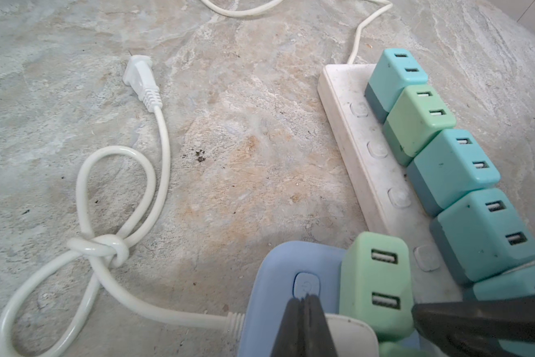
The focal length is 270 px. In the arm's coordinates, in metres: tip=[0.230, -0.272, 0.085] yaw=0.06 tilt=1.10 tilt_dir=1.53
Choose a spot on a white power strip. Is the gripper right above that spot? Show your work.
White power strip: pixel (362, 151)
Going straight down, the gripper lands at: (277, 327)
Error right in the image ≈ 0.056 m
Error up in the image ≈ 0.104 m
Image right, in the arm's axes = (cos(yaw), sin(yaw)) = (cos(0.06), sin(0.06)) = (0.998, 0.060)
Image up, in the arm's axes = (-sin(yaw), cos(yaw)) = (-0.060, 0.998)
Move = error right × image right + error up × image up = 0.056 × (0.998, 0.060) + 0.104 × (-0.060, 0.998) = (0.050, 0.107) m
New position = tip + move = (0.230, -0.272) + (0.050, 0.107) = (0.280, -0.165) m
Distance to move = √(0.050² + 0.107²) = 0.118 m
Lined up (within 0.02 m)? 0.118 ≥ 0.02, so no
